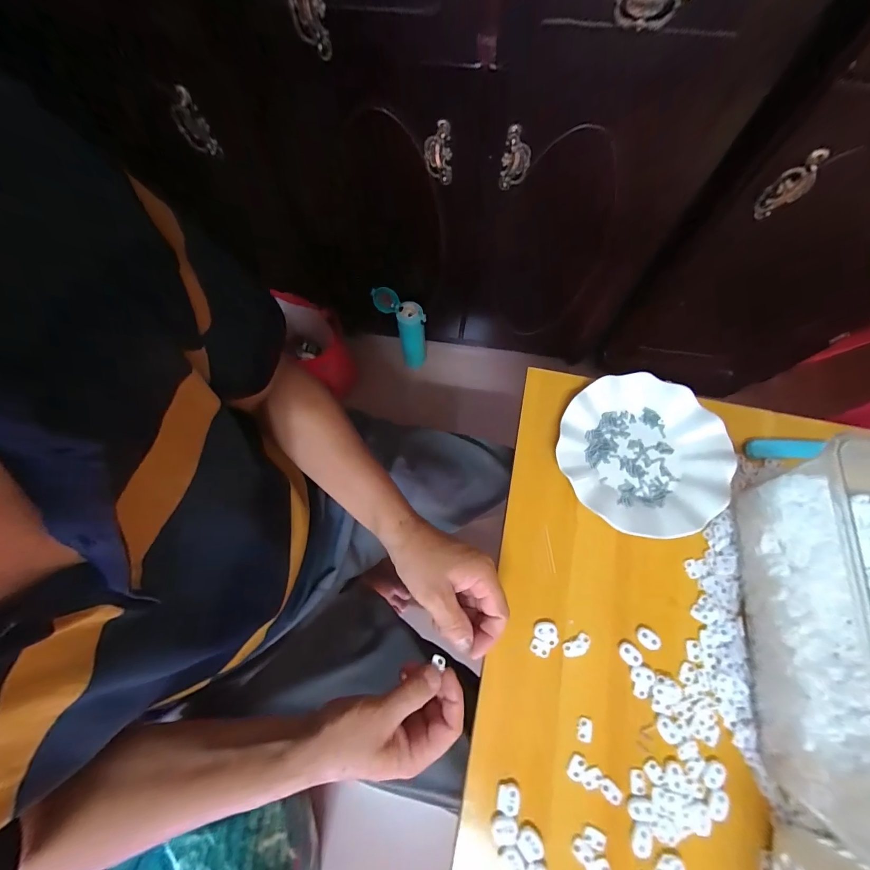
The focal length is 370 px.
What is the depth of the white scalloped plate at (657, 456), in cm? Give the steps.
Edge pixels: (556, 457), (737, 457)
Physical span ≈ 20.7 cm
Span in pixels = 737 - 556 = 181 px
Distance from the camera = focal length × physical span / span in pixels = 370 × 20.7 / 181 = 42.3 cm
